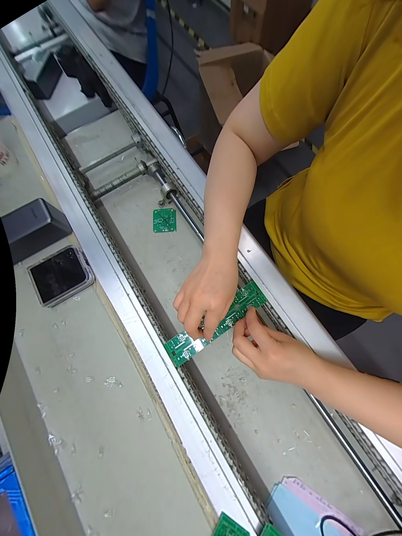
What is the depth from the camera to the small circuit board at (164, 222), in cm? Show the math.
Edges: (164, 208), (164, 232)
True size across the line of sight ~ 6.2 cm
Apparent size = 232 - 208 = 24 px
Focal length ~ 180 px
Depth = focal length * true size / apparent size = 180 * 6.2 / 24 = 46.5 cm
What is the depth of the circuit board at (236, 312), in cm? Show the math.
Edges: (169, 357), (260, 291)
True size across the line of sight ~ 19.0 cm
Apparent size = sqrt((260 - 169)**2 + (357 - 291)**2) = 112 px
Depth = focal length * true size / apparent size = 180 * 19.0 / 112 = 30.5 cm
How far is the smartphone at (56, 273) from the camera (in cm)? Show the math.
Edges: (35, 291), (87, 262)
True size across the line of sight ~ 10.2 cm
Apparent size = sqrt((87 - 35)**2 + (291 - 262)**2) = 60 px
Depth = focal length * true size / apparent size = 180 * 10.2 / 60 = 30.6 cm
